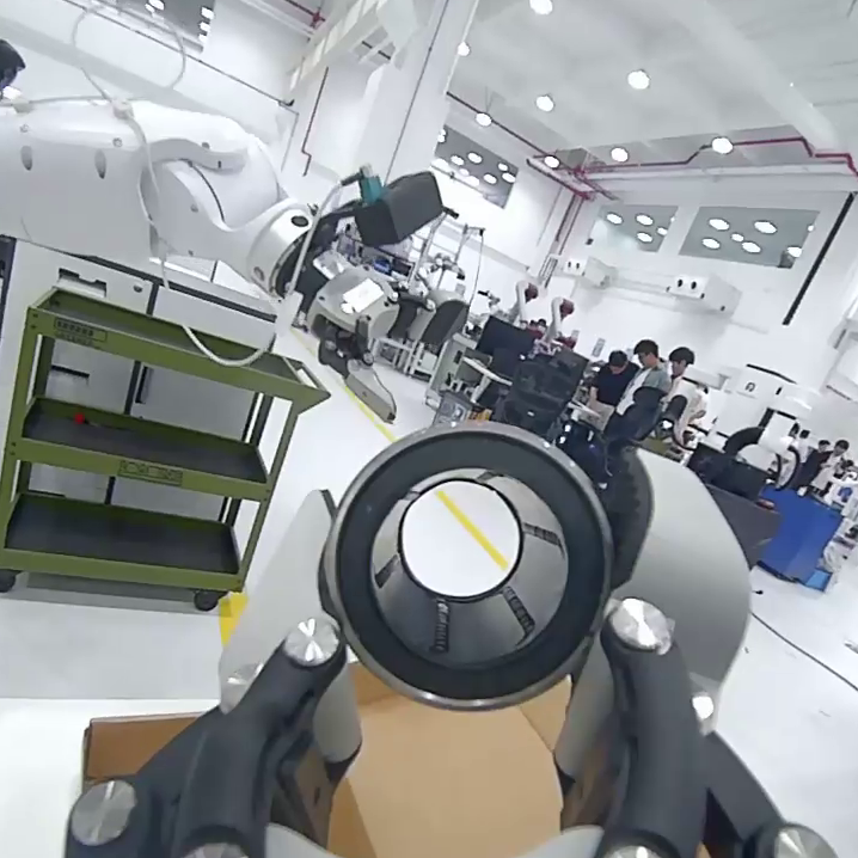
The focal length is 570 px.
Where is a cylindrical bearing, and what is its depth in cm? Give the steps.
Position in the image: (503, 644)
Opposite edges: (322, 566), (611, 566)
Size in the image = 611 - 322 = 289 px
Actual size ≈ 5.1 cm
Depth = focal length * actual size / size in the image = 570 * 5.1 / 289 = 10.1 cm
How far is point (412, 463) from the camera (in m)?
0.101
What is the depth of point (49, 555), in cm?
141.7
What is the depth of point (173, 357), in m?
1.292
